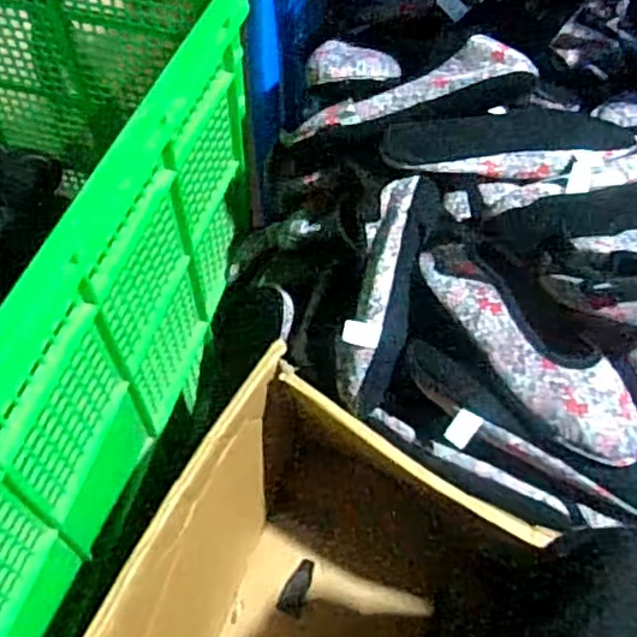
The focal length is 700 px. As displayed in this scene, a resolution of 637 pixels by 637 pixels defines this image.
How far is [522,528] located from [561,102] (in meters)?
0.444

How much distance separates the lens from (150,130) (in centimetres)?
58.9

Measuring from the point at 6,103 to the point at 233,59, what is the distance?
43.0cm

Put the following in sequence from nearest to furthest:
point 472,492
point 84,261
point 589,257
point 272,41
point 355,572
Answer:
point 84,261, point 589,257, point 472,492, point 272,41, point 355,572

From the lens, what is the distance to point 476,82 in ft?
2.190

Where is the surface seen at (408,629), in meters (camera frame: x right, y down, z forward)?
(0.101, 0.343, 0.858)

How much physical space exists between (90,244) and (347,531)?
51.6 cm

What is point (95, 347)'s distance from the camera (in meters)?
0.625

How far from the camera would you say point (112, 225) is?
0.592 metres

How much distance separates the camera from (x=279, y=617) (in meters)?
0.883

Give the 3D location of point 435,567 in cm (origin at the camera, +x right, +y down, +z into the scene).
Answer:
(13.4, 27.8, 85.7)

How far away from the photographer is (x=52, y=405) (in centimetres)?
58.4

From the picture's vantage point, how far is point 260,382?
72.3 centimetres

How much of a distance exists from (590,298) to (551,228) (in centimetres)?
7.2

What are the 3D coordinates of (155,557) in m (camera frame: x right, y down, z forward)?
(-0.144, 0.206, 0.666)

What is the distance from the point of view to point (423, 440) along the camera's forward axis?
2.367 feet

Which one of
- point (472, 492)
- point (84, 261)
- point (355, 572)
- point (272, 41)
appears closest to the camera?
point (84, 261)

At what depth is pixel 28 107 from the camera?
974 mm

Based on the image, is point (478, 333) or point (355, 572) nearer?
point (478, 333)

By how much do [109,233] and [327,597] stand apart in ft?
1.723

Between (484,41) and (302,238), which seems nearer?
(484,41)

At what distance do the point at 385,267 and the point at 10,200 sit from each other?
540 millimetres

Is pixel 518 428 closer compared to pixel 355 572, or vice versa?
pixel 518 428
